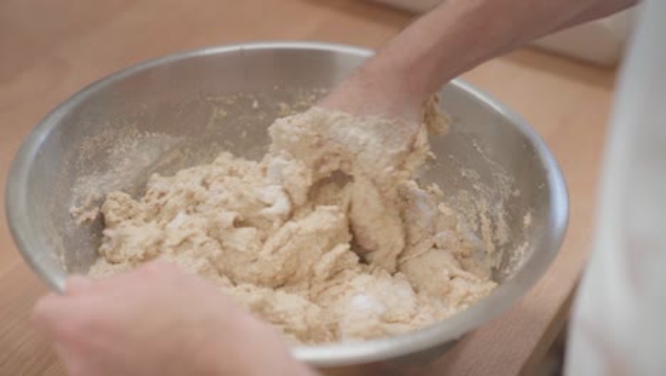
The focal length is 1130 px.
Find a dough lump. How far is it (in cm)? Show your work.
Location: (312, 230)
Opposite edges: (101, 210), (485, 249)
Apparent size = √((485 - 101)² + (249 - 210)²) = 386 px
Physical size ≈ 25.6 cm
Depth = focal length × physical size / apparent size = 1130 × 25.6 / 386 = 74.9 cm
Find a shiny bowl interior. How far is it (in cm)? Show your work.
Location: (258, 98)
Opposite edges: (32, 137), (565, 197)
Apparent size = √((565 - 32)² + (197 - 137)²) = 536 px
Physical size ≈ 37.3 cm
Depth = focal length × physical size / apparent size = 1130 × 37.3 / 536 = 78.6 cm
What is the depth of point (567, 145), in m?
0.934
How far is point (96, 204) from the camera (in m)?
0.776
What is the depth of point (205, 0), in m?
1.084
